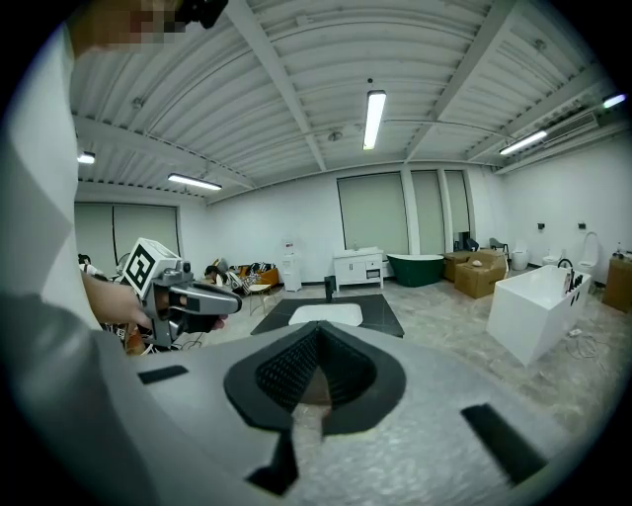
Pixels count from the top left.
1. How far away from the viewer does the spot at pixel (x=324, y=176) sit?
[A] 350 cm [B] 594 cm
[A] 350 cm
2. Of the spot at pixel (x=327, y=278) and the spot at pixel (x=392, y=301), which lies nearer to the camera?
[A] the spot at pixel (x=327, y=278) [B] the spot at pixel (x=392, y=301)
[A] the spot at pixel (x=327, y=278)
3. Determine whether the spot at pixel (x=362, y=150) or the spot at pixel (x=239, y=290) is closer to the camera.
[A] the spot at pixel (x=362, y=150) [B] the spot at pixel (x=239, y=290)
[A] the spot at pixel (x=362, y=150)
